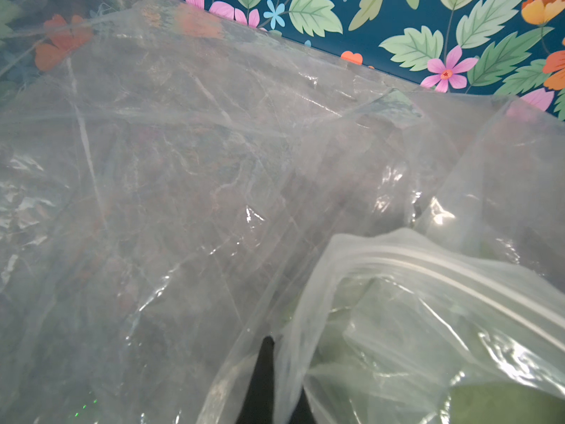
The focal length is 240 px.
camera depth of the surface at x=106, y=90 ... 245 millimeters
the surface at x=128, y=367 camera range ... 147 millimeters
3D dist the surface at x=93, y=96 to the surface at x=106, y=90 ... 14 millimeters
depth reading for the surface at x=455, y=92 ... 336 millimeters
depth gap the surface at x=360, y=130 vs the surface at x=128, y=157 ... 55 millimeters
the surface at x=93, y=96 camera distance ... 239 millimeters
